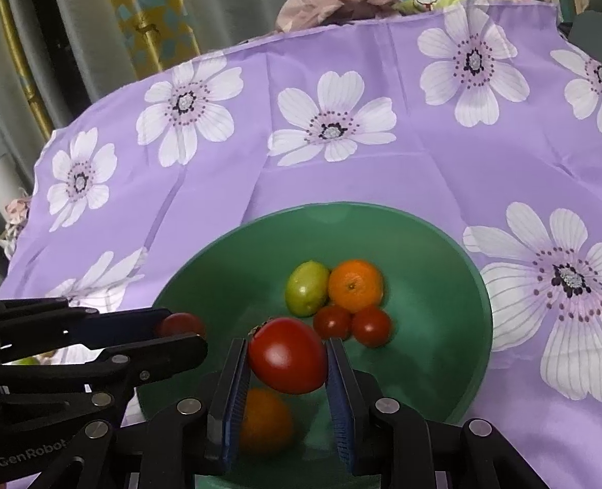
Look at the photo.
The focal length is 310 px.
i need the depth for the bowl seen at (452, 284)
Write numbers in words. -> eighteen centimetres
At what distance from the camera does the orange seen at (266, 421) appear? Write numbers in words. -> fifteen centimetres
Can you tell how far the bright tomato seen at (287, 361) is from the camera? Write numbers in words. -> ten centimetres
